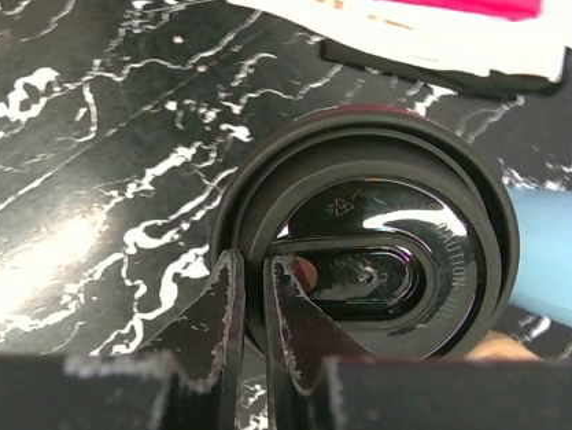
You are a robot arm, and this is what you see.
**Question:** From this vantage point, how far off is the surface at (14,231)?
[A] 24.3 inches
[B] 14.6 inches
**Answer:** [B] 14.6 inches

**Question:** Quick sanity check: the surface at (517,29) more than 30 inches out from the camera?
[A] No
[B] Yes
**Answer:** [A] No

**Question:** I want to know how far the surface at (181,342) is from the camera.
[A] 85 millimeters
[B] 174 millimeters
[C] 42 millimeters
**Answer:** [A] 85 millimeters

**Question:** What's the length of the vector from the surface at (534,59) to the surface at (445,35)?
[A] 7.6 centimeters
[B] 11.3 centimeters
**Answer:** [A] 7.6 centimeters

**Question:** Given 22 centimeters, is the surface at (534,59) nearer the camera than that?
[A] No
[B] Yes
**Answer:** [A] No

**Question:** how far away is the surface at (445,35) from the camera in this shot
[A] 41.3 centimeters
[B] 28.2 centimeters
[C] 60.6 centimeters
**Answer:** [A] 41.3 centimeters

